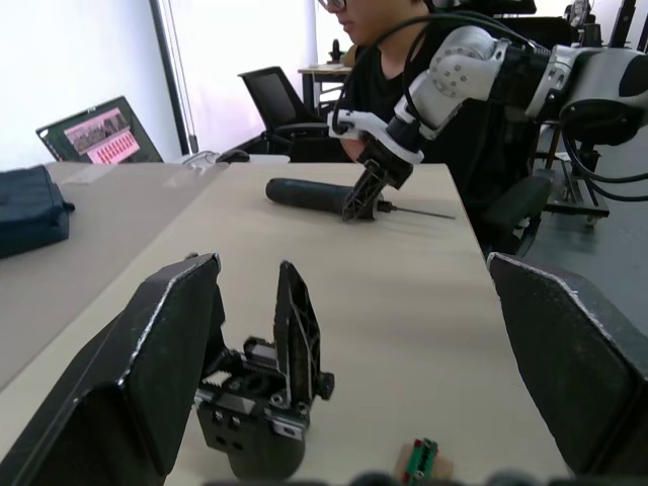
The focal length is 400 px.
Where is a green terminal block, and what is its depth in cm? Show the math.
Position in the image: (426, 450)
Edges: (409, 459), (433, 466)
Size in pixels = √((433 - 409)² + (466 - 459)²) = 25 px
Real size ≈ 1.4 cm
Distance from the camera = focal length · real size / size in pixels = 400 · 1.4 / 25 = 22.4 cm
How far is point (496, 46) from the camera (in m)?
0.36
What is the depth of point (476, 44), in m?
0.36
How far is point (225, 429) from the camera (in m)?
0.20
